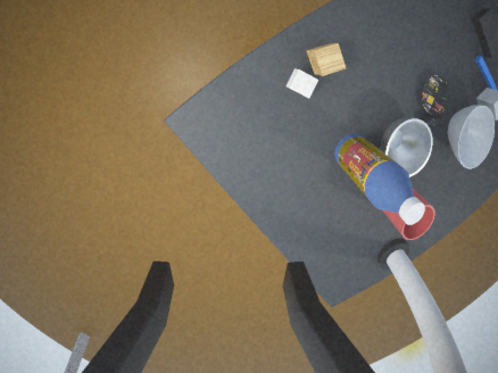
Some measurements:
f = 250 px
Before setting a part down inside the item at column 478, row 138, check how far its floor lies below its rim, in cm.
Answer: 6
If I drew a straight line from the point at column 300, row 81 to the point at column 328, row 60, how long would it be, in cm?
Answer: 5
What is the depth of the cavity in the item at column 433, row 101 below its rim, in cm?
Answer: 1
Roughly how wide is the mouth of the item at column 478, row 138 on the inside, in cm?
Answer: 13
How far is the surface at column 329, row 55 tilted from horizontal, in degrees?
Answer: 0
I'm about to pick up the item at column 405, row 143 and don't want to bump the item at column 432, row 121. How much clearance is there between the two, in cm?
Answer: 2
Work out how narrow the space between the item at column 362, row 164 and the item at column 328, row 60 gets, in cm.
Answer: 12
